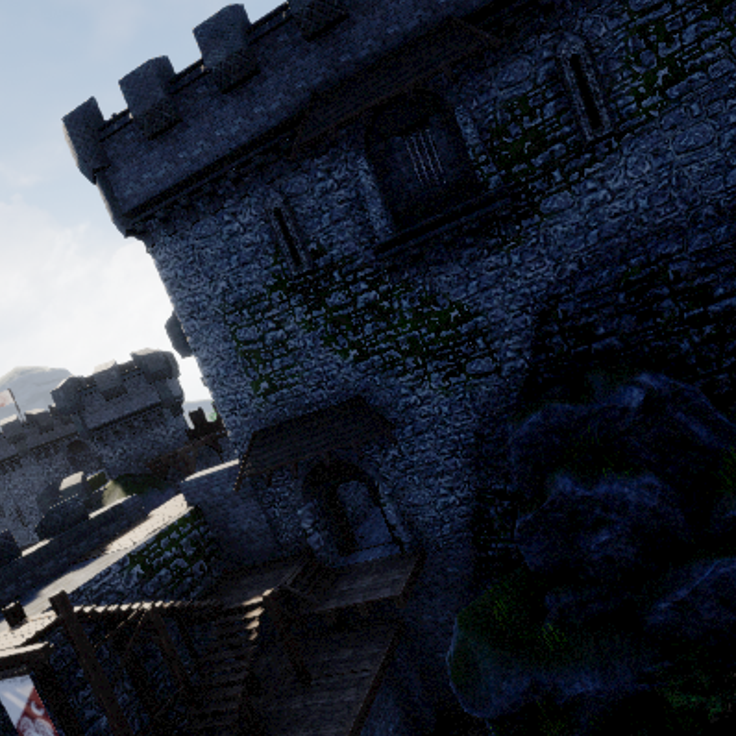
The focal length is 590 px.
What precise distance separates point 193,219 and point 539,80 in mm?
11310

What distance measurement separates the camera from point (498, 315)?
17.5 m

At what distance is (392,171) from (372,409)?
7295 millimetres

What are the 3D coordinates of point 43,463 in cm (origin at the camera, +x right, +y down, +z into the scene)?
(-2857, 851, 5200)

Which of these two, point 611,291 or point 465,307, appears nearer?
point 611,291

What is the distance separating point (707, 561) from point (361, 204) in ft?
42.8

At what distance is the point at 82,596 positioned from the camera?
16.6 metres

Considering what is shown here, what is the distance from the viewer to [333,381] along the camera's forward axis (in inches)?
770

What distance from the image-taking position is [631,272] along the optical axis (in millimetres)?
15887

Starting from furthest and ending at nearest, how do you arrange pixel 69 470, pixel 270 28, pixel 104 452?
pixel 69 470, pixel 104 452, pixel 270 28

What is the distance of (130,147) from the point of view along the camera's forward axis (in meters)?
19.8

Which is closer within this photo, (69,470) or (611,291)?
(611,291)

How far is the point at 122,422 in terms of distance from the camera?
37767 mm

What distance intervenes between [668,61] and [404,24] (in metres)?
6.85

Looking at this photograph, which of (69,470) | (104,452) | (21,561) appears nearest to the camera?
(21,561)

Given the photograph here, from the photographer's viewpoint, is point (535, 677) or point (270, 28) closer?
point (535, 677)

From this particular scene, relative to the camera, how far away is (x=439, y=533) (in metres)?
19.4

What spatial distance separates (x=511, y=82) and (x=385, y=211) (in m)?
4.76

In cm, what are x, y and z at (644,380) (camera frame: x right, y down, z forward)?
(678, 33, 1445)

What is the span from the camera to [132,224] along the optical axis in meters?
20.5

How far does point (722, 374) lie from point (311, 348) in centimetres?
1185

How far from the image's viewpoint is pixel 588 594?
45.6 feet

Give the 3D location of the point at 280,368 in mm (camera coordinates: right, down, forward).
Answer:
(-2977, 85, 20083)
